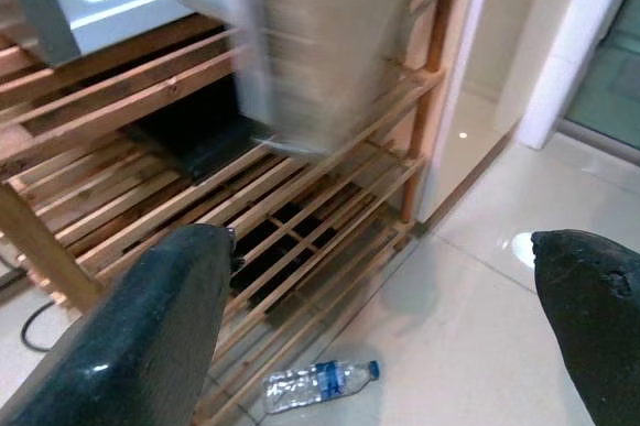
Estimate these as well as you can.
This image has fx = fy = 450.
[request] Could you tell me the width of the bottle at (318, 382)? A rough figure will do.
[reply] 6 centimeters.
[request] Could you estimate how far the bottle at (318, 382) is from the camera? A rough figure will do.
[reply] 77 centimeters.
